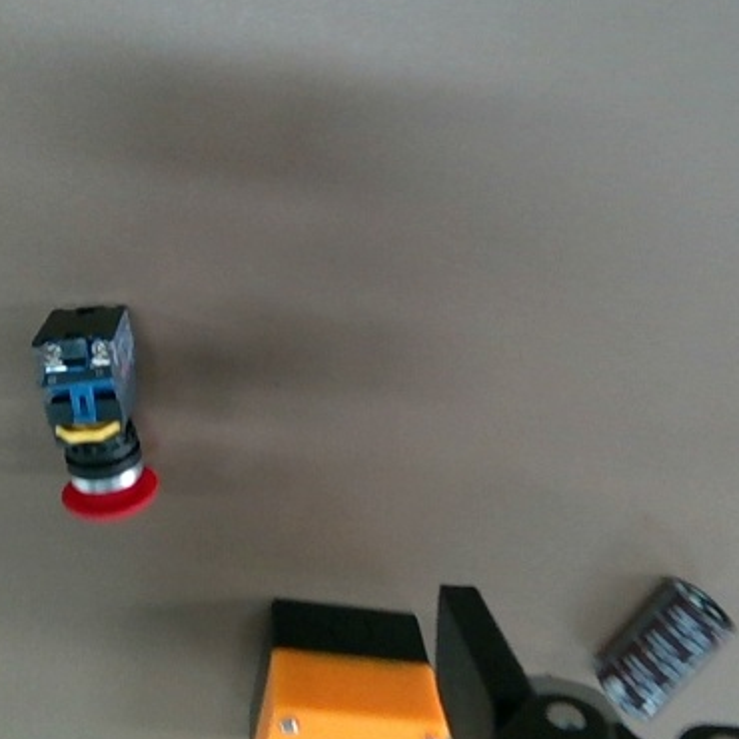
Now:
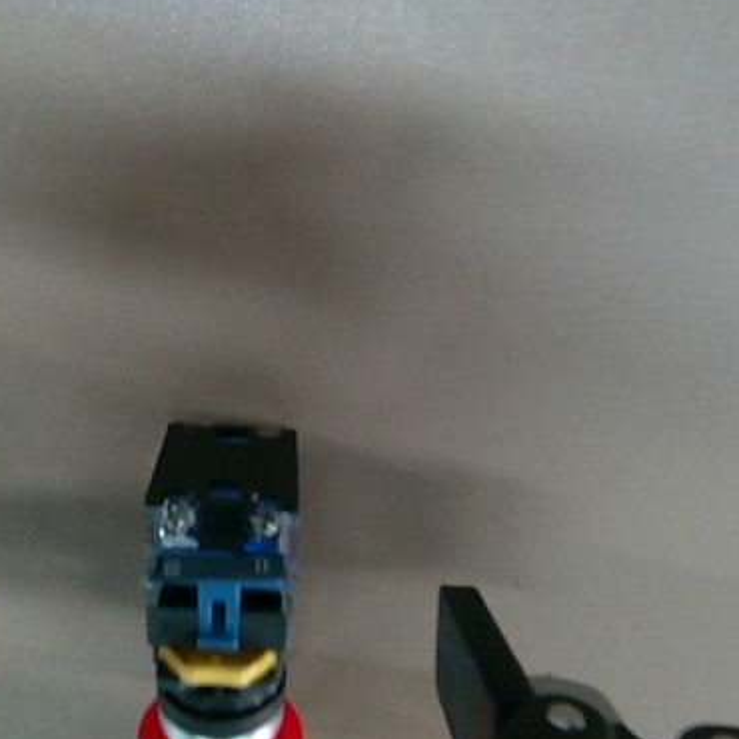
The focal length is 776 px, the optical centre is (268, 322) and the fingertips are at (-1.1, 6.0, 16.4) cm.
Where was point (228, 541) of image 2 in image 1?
[81, 362]
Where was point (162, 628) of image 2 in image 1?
[55, 415]
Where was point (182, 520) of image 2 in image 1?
[55, 354]
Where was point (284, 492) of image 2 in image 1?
[107, 332]
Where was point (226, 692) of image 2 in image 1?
[97, 449]
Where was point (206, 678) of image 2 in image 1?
[80, 438]
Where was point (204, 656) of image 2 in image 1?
[79, 427]
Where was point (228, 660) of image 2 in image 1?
[92, 427]
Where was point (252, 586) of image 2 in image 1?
[97, 385]
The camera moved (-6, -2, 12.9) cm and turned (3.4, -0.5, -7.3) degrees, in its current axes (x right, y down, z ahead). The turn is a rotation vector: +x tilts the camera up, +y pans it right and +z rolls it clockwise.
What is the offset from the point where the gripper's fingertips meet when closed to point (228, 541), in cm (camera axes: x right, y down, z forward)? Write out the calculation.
In image 1: (81, 362)
Lens distortion: small
Corrected for the turn = (81, 362) rotated by (-3.4, 0.5, 7.3) degrees = (81, 384)
Disparity in y = 384 - 541 = -157 px
Pixels from centre = 384 - 322 = 62 px
Depth = (focal length * move down - pixels from centre * move ahead) / disparity = (776 * (-2) - 62 * 12.9) / (-157) = (-1552 - 799.8) / (-157) = -2351.8 / (-157) = 15.0 cm
Right of the camera = (x - centre x) * depth / focal length = (228 - 268) * 15.0 / 776 = -0.8 cm
Down from the camera = (y - centre y) * depth / focal length = (541 - 322) * 15.0 / 776 = 4.2 cm
Offset = (right, down, depth) - fingertips = (-0.8, 4.2, 15.0) - (-1.1, 6.0, 16.4) = (0.3, -1.8, -1.4) cm
Between the fingers? no
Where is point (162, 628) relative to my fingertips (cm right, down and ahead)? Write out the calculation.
In image 1: (55, 415)
Lens distortion: small
Corrected for the turn = (55, 415) rotated by (-3.4, 0.5, 7.3) degrees = (48, 434)
Disparity in y = 434 - 628 = -194 px
Pixels from centre = 434 - 322 = 112 px
Depth = (focal length * move down - pixels from centre * move ahead) / disparity = (776 * (-2) - 112 * 12.9) / (-194) = (-1552 - 1444.8) / (-194) = -2996.8 / (-194) = 15.4 cm
Right of the camera = (x - centre x) * depth / focal length = (162 - 268) * 15.4 / 776 = -2.1 cm
Down from the camera = (y - centre y) * depth / focal length = (628 - 322) * 15.4 / 776 = 6.1 cm
Offset = (right, down, depth) - fingertips = (-2.1, 6.1, 15.4) - (-1.1, 6.0, 16.4) = (-1.0, 0.1, -1.0) cm
Between the fingers? yes
